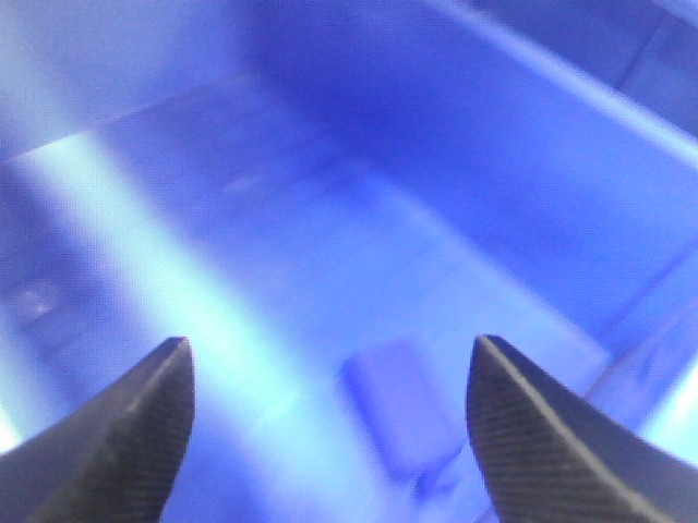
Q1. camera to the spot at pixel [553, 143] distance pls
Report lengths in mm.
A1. About 343 mm.

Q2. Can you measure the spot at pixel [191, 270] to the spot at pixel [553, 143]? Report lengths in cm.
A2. About 26.5 cm.

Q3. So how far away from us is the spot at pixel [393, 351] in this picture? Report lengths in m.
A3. About 0.327 m.

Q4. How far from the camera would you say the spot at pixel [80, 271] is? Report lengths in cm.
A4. About 38.6 cm.

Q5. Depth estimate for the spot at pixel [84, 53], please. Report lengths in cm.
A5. About 42.5 cm.

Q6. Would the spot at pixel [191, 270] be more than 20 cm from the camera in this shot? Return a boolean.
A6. True

